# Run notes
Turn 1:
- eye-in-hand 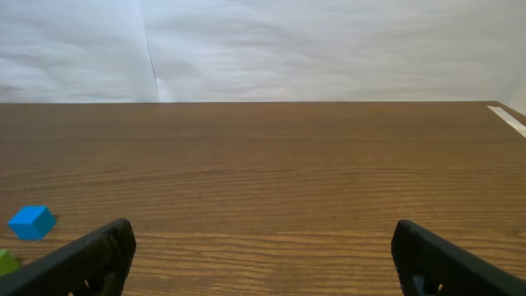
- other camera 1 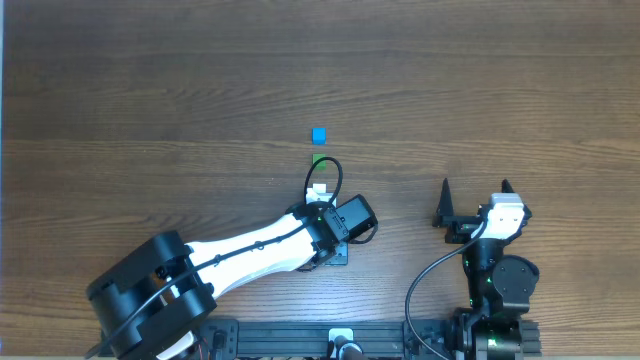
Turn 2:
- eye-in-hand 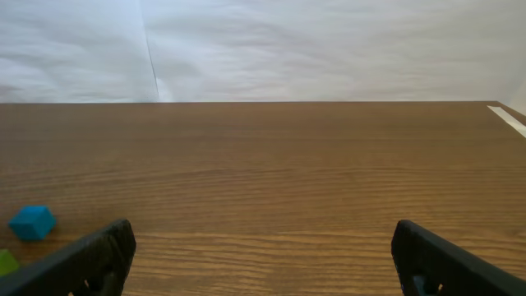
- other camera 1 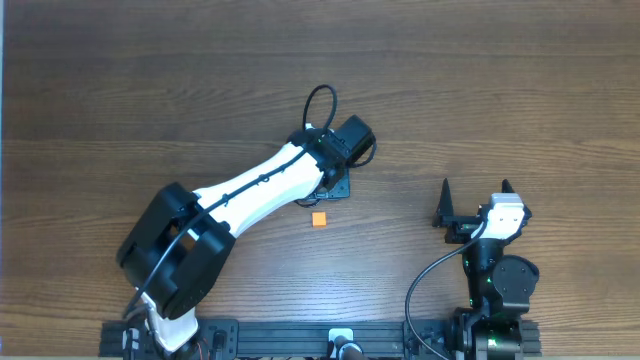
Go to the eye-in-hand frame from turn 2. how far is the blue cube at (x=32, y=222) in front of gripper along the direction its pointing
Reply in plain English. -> Projected onto the approach axis, the distance from the fingertips to the blue cube at (x=32, y=222) comes to 14.4 cm.
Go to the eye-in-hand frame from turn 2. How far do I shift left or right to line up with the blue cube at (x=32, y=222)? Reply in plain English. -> Measured left/right from the fingertips, the blue cube at (x=32, y=222) sits 25.6 cm to the left.
